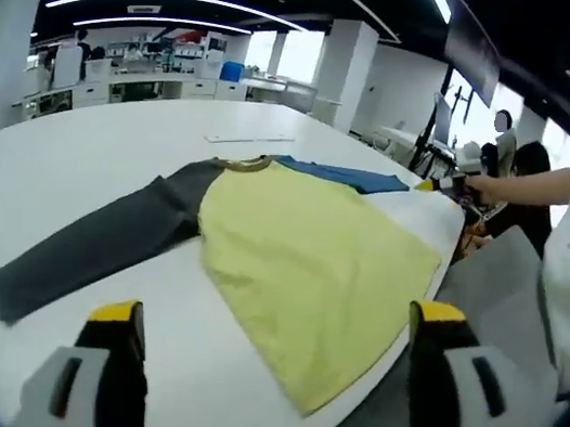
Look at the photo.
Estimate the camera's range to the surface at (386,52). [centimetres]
~388.1 cm
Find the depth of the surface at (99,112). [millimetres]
~608 mm
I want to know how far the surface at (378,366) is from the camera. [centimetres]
~18.4 cm
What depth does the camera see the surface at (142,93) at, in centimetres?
~243.2 cm
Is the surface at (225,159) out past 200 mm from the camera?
Yes
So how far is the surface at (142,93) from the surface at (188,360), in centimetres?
~346.6 cm
